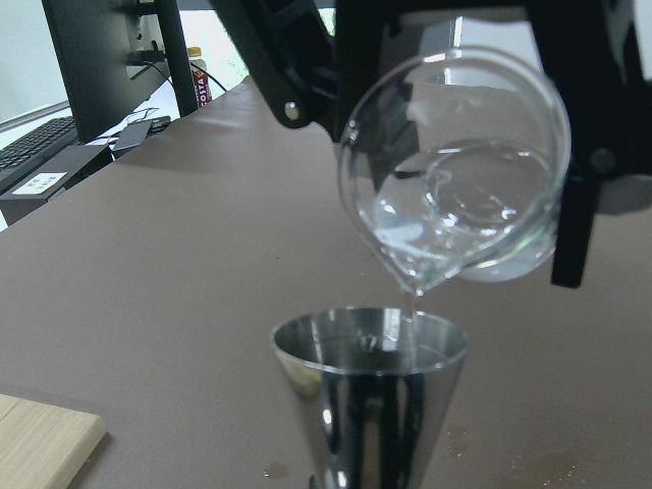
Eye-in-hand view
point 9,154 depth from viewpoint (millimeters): 990
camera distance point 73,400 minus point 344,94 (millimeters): 236
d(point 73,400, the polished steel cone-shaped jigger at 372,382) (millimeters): 331
